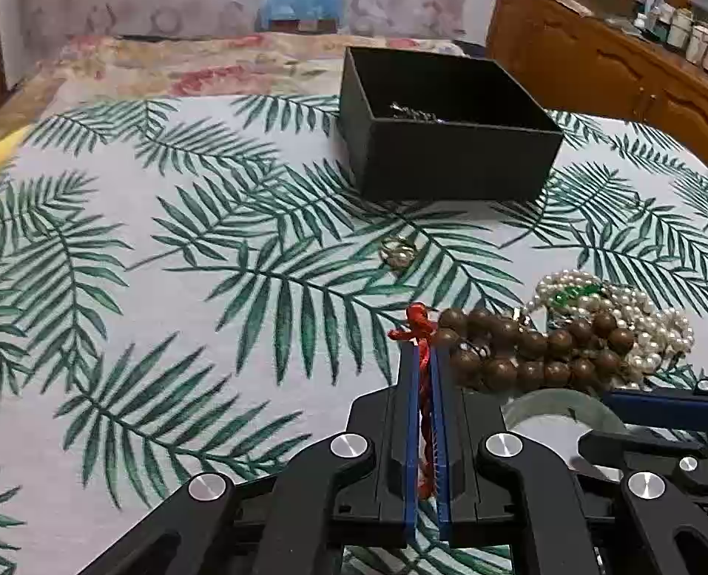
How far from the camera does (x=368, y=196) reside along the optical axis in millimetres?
272

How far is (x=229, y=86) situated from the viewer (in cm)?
103.2

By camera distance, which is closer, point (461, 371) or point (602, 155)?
point (461, 371)

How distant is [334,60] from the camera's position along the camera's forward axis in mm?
1210

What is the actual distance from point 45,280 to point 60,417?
0.275 feet

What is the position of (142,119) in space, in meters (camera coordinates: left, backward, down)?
(0.176, -0.322, -0.129)

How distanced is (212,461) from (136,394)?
45 mm

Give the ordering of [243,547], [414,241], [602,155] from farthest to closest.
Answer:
[602,155], [414,241], [243,547]

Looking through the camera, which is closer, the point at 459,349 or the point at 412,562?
the point at 412,562

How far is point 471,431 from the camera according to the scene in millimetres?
87

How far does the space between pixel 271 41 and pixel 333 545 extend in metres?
1.45

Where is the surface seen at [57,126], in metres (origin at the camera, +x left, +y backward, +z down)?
(0.257, -0.307, -0.124)

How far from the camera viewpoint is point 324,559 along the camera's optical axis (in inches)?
2.36

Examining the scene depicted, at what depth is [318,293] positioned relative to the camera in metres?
0.22

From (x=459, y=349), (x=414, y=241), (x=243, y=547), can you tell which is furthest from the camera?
(x=414, y=241)

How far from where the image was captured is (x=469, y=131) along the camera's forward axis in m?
0.24

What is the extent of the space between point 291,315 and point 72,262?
5.10 inches

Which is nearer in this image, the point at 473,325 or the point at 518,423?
the point at 518,423

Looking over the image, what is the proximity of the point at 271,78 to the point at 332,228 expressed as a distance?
3.240ft

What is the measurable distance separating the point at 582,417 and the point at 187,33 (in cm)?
217.7

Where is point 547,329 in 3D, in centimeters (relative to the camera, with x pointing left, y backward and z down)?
(-9.8, -21.9, 2.3)

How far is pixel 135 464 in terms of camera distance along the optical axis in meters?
0.15

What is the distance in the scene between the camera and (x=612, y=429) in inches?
6.71
